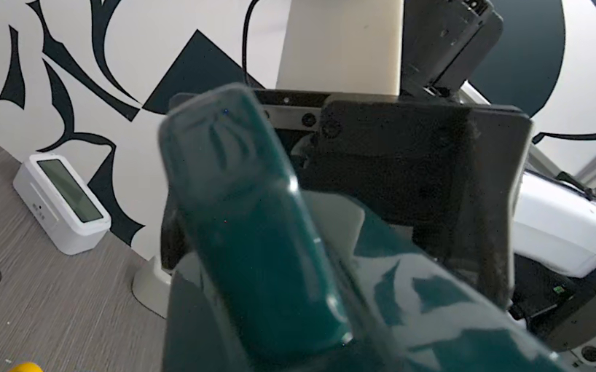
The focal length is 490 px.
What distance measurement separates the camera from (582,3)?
2.402ft

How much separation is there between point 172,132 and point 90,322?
528 mm

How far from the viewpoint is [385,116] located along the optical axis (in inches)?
8.09

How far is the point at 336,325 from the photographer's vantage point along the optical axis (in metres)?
0.070

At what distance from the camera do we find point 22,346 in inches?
17.15

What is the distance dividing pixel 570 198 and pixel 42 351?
486 mm

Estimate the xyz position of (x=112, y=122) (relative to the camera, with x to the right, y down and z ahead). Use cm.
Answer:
(-28.1, -9.2, 70.4)

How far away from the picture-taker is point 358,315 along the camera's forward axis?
7.6 cm

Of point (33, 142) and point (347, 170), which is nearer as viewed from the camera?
point (347, 170)

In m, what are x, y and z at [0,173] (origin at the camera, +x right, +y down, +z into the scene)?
(-0.404, -0.018, 0.589)

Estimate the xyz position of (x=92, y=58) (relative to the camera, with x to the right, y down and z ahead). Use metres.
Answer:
(-0.298, -0.177, 0.667)

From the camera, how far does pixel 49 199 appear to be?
0.572 meters

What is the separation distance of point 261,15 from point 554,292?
44.2 centimetres

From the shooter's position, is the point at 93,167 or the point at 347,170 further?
the point at 93,167

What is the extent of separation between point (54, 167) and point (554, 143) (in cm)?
68.6

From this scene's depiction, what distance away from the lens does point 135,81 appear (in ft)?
2.258

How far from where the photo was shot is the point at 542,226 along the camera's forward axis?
425mm

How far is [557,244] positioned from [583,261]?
0.033m

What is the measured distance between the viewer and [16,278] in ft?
1.596

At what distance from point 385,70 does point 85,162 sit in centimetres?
62.6
